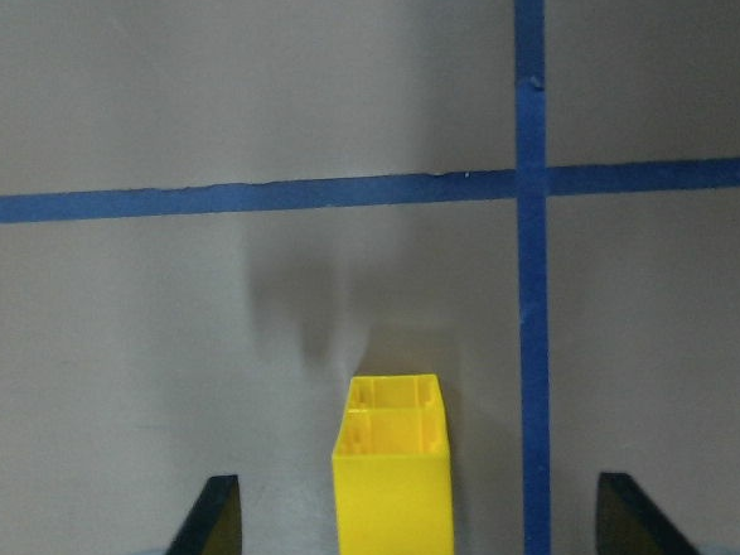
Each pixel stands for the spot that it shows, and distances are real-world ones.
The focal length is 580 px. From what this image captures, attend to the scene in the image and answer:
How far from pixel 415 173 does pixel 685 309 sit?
106mm

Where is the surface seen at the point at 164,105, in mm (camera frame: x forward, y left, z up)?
(203, 71, 60)

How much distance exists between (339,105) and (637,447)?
162mm

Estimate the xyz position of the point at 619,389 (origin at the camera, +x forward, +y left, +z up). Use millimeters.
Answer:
(209, -89, -40)

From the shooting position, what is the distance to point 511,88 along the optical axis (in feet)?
0.64

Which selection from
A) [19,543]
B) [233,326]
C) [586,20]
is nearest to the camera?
[586,20]

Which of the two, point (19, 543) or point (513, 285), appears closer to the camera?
point (513, 285)

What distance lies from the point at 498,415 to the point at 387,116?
114mm

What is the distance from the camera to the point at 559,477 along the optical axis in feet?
0.71

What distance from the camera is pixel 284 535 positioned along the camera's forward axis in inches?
8.94

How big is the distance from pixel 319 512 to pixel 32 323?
0.424 feet

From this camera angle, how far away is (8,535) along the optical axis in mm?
234

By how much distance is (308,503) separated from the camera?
0.22 meters

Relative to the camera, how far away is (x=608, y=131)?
195 mm

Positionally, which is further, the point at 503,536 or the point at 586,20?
the point at 503,536

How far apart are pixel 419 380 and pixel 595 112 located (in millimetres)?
109

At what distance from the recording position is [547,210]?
0.20 meters

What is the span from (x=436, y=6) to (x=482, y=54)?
0.85 inches

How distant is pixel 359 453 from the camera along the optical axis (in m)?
0.17

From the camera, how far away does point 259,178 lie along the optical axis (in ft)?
0.67

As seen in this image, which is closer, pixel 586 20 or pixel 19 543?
pixel 586 20

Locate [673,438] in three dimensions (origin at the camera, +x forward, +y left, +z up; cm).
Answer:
(21.1, -11.0, -5.8)

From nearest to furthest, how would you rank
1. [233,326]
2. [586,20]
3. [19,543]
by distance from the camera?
1. [586,20]
2. [233,326]
3. [19,543]
